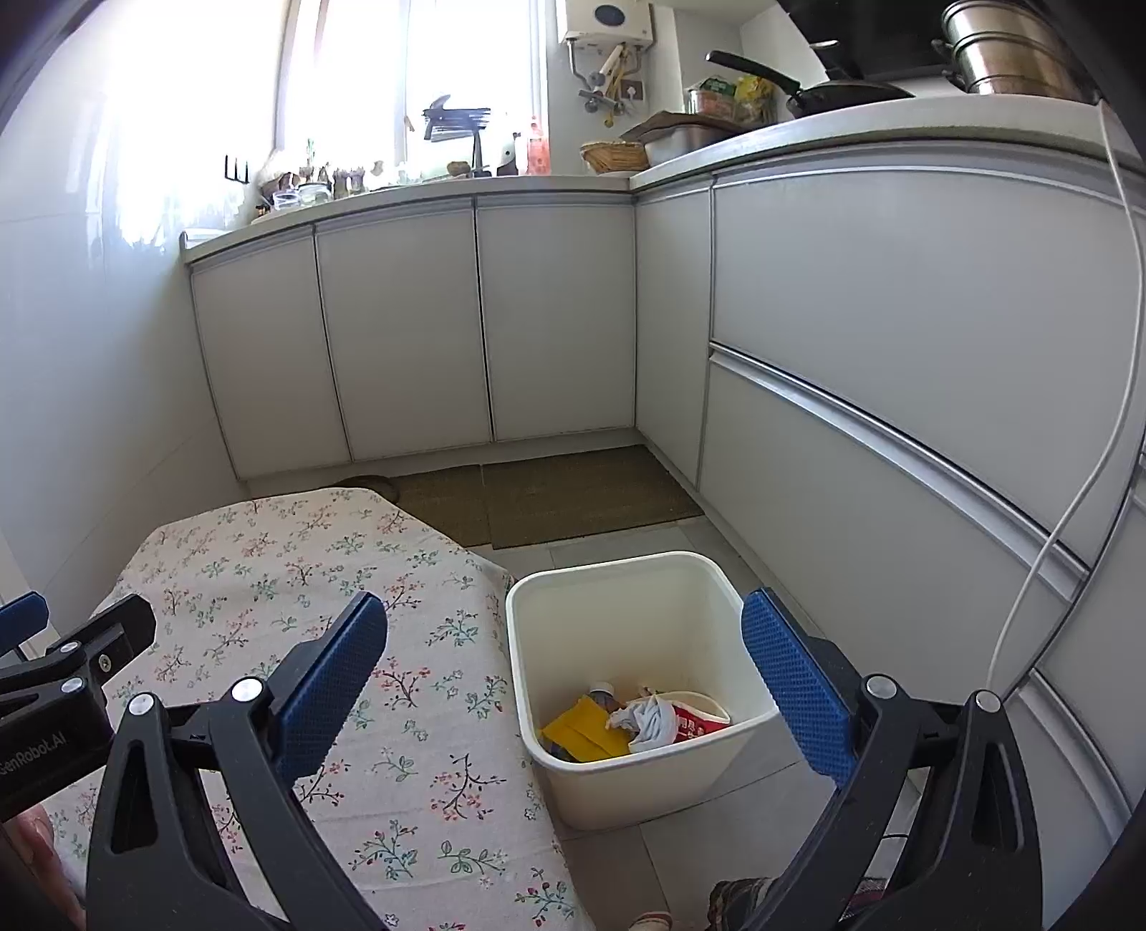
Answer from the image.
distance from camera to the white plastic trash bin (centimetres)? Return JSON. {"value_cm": 48.7}
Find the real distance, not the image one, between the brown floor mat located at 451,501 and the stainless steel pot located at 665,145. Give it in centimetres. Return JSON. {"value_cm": 99.0}
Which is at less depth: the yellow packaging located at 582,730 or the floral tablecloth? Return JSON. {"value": "floral tablecloth"}
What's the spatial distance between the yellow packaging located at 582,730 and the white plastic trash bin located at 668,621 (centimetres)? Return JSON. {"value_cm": 16.3}
